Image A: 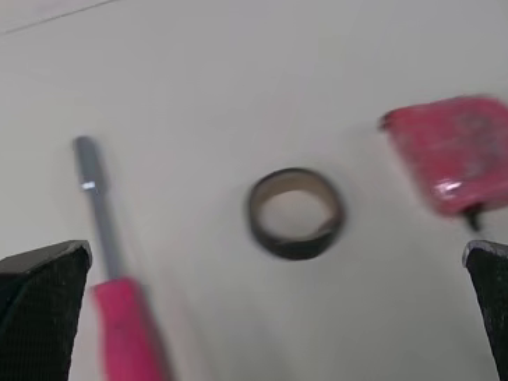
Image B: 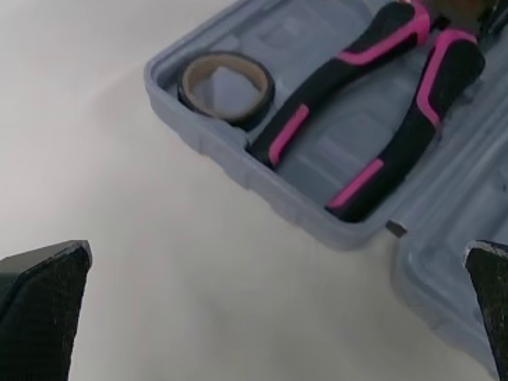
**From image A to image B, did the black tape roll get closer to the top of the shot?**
yes

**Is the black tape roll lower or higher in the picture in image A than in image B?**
lower

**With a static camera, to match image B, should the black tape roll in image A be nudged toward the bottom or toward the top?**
toward the top

